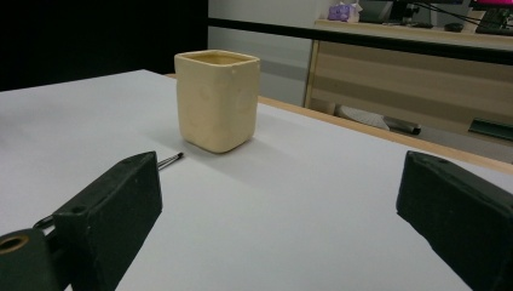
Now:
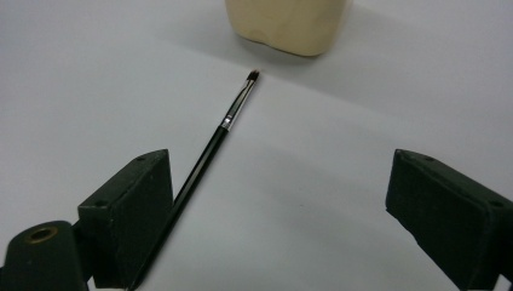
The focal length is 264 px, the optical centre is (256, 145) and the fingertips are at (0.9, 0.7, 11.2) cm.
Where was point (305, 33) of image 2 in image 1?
[212, 135]
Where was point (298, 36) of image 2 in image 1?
[208, 137]
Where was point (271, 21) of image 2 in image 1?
[195, 127]
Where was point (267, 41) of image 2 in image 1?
[195, 142]
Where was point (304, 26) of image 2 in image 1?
[210, 130]
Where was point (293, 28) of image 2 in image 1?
[205, 132]
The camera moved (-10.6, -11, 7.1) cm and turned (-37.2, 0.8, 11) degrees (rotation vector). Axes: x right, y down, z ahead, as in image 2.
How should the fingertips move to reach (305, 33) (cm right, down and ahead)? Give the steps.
Match in image 1: (212, 135)
Lens distortion: small
With the camera's turn undone = (212, 135) rotated by (37.2, -0.8, -11) degrees = (174, -57)
Shift in x = 174 - 305 = -131 px
Pixels from centre = 174 - 256 = -82 px
Depth = (focal length × move right - pixels from centre × move ahead) / shift = (264 × (-10.6) - (-82) × 7.1) / (-131) = (-2798.4 - (-582.2)) / (-131) = -2216.2 / (-131) = 16.9 cm
Right of the camera = (x - centre x) × depth / focal length = (305 - 256) × 16.9 / 264 = 3.1 cm
Down from the camera = (y - centre y) × depth / focal length = (33 - 145) × 16.9 / 264 = -7.2 cm
Offset = (right, down, depth) - fingertips = (3.1, -7.2, 16.9) - (0.9, 0.7, 11.2) = (2.2, -7.9, 5.7) cm
Is that point where the fingertips would close? no
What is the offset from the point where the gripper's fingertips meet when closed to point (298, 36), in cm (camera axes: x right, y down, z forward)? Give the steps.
Match in image 1: (208, 137)
Lens distortion: small
With the camera's turn undone = (208, 137) rotated by (37.2, -0.8, -11) degrees = (170, -53)
Shift in x = 170 - 298 = -128 px
Pixels from centre = 170 - 256 = -86 px
Depth = (focal length × move right - pixels from centre × move ahead) / shift = (264 × (-10.6) - (-86) × 7.1) / (-128) = (-2798.4 - (-610.6)) / (-128) = -2187.8 / (-128) = 17.1 cm
Right of the camera = (x - centre x) × depth / focal length = (298 - 256) × 17.1 / 264 = 2.7 cm
Down from the camera = (y - centre y) × depth / focal length = (36 - 145) × 17.1 / 264 = -7.1 cm
Offset = (right, down, depth) - fingertips = (2.7, -7.1, 17.1) - (0.9, 0.7, 11.2) = (1.8, -7.8, 5.9) cm
Is that point where the fingertips would close? no
